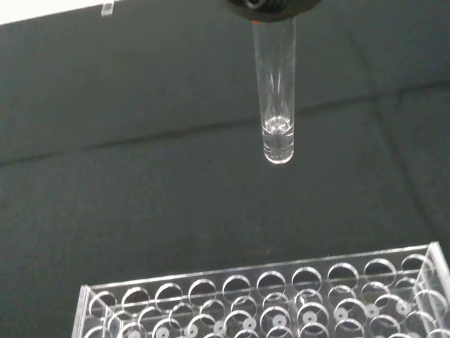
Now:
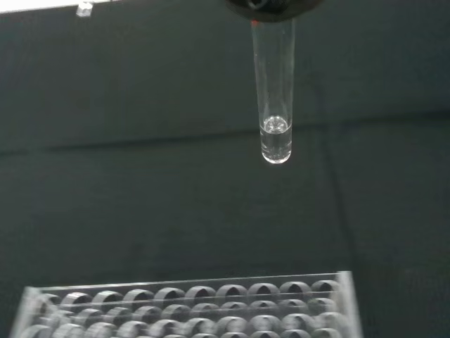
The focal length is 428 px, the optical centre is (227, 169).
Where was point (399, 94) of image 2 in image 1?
out of view
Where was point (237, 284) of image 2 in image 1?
[312, 266]
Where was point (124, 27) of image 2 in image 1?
[150, 21]
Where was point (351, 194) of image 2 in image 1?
[418, 165]
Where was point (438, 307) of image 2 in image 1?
out of view
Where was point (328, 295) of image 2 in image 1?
[416, 272]
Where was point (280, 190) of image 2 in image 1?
[338, 167]
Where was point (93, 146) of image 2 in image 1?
[132, 141]
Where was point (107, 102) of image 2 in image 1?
[141, 96]
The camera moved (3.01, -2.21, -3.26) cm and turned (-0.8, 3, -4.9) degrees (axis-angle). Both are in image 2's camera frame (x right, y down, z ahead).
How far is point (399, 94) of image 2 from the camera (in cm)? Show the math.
In image 1: out of view, so can't triangulate
Depth ≈ 55.1 cm
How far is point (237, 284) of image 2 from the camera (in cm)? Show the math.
In image 1: (312, 266)
Lens distortion: small
Corrected for the turn = (312, 266) rotated by (0.8, -3, 4.9) degrees = (281, 265)
Disparity in x = 281 - 237 = 44 px
Pixels from centre = 281 - 227 = 54 px
Depth = (focal length · move right - pixels from centre · move ahead) / disparity = (428 · 3.01 - 54 · (-3.26)) / 44 = (1288.28 - (-176.04)) / 44 = 1464.32 / 44 = 33.3 cm
